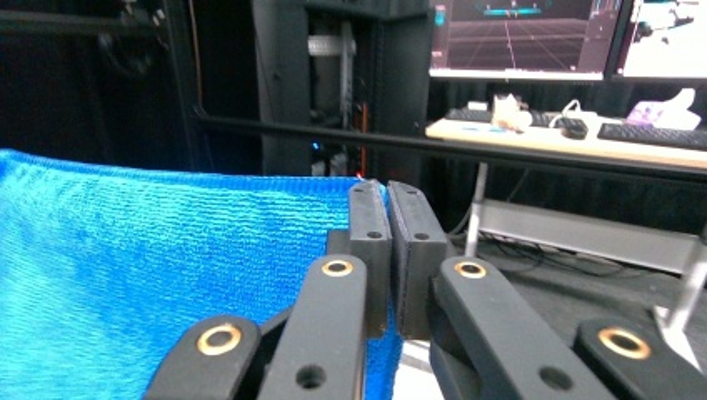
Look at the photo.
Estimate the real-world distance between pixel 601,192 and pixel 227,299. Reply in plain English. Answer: That's roughly 1.83 m.
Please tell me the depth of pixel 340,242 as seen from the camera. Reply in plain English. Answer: Estimated at 0.09 m.
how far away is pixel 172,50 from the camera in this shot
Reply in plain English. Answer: Close to 1.24 m.
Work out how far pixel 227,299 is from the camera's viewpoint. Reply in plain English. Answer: I'd say 0.16 m.
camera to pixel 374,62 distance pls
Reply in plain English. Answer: The depth is 1.80 m.
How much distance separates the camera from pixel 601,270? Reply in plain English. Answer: Somewhere near 1.67 m.
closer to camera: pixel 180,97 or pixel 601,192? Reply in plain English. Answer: That would be pixel 180,97.
